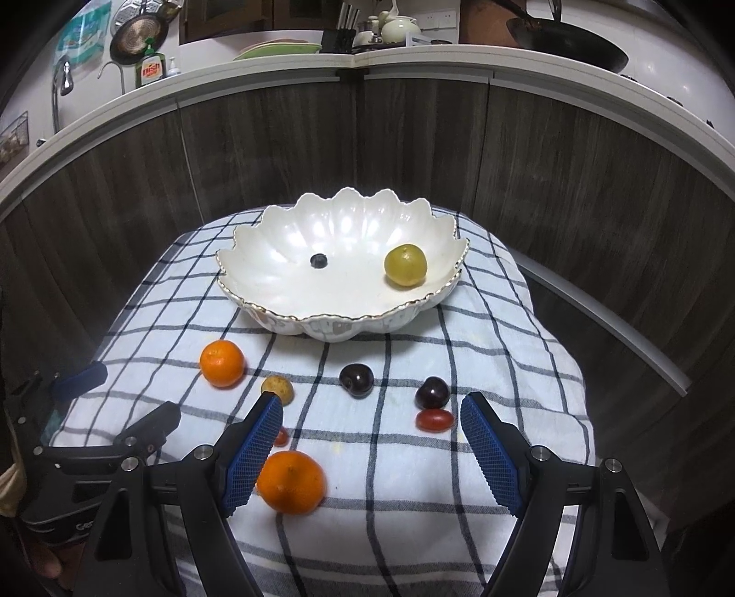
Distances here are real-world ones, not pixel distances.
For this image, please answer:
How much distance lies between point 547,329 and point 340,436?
1.603 ft

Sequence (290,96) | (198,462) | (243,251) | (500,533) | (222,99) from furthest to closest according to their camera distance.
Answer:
1. (290,96)
2. (222,99)
3. (243,251)
4. (500,533)
5. (198,462)

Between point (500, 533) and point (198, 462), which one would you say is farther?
point (500, 533)

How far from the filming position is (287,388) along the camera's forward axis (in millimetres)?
219

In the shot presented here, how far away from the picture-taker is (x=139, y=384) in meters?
0.225

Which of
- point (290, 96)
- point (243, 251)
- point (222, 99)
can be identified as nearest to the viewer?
point (243, 251)

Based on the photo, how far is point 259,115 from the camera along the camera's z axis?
18.61 inches

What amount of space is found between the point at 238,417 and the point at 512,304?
1.027ft

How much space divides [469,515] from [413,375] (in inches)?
5.13

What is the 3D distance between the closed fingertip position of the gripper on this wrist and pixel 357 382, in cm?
9.6

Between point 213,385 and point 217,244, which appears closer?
point 213,385

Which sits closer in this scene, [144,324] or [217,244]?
[144,324]

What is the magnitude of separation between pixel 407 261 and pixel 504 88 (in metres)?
0.377

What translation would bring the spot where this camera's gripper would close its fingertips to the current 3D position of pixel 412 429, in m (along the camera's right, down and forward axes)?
(0.031, 0.053, 0.079)

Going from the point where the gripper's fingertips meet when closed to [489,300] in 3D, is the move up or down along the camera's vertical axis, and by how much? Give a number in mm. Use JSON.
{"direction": "up", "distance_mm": 54}

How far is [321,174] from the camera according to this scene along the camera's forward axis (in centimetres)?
67.5

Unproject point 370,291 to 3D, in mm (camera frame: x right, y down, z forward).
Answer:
(-2, -27, 322)

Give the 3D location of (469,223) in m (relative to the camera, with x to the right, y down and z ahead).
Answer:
(0.171, -0.160, 0.455)

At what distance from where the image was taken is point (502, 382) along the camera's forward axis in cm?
23.1

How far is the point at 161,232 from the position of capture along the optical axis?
1.535 ft

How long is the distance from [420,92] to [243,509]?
27.41 inches

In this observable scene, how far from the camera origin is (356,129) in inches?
25.40

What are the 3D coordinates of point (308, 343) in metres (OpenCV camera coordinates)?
(-0.063, 0.028, 0.278)

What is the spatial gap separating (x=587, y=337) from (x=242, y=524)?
590 millimetres

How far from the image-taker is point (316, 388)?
0.239m

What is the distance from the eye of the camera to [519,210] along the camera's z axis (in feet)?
1.452

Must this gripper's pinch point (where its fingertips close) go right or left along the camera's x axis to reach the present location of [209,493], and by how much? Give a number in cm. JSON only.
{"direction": "left", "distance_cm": 4.4}
